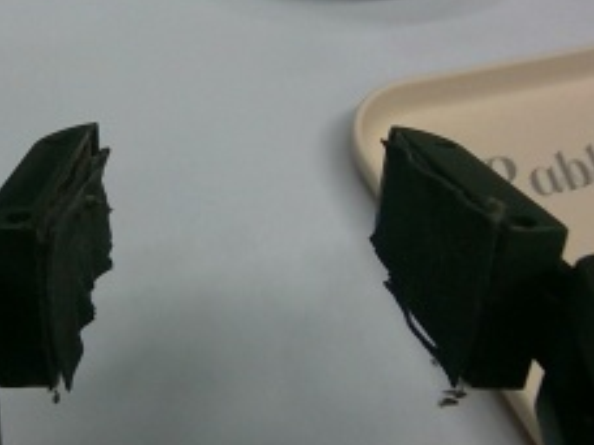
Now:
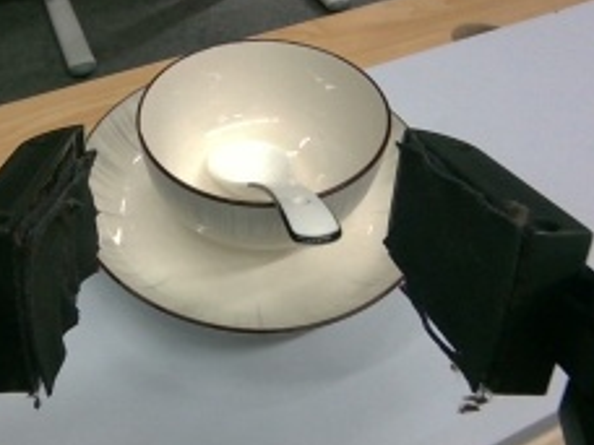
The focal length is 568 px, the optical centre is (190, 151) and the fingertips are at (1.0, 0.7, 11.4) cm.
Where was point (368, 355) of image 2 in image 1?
[465, 4]
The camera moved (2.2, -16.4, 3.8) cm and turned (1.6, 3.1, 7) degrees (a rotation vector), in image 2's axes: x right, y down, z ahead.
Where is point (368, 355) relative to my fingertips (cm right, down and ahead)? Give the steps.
Match in image 1: (465, 4)
Lens distortion: small
Corrected for the turn = (465, 4) rotated by (-1.6, -3.1, -7) degrees = (408, -6)
Parallax in y = -6 - 355 = -361 px
Pixels from centre = -6 - 151 = -157 px
Depth = (focal length * move down - pixels from centre * move ahead) / parallax = (568 * (-16.4) - (-157) * 3.8) / (-361) = (-9315.2 - (-596.6)) / (-361) = -8718.6 / (-361) = 24.2 cm
Right of the camera = (x - centre x) * depth / focal length = (368 - 190) * 24.2 / 568 = 7.6 cm
Down from the camera = (y - centre y) * depth / focal length = (355 - 151) * 24.2 / 568 = 8.7 cm
From the fingertips = (right, down, depth) - fingertips = (7.6, 8.7, 24.2) - (1.0, 0.7, 11.4) = (6.6, 8.0, 12.8) cm
Is that point where the fingertips would close? no
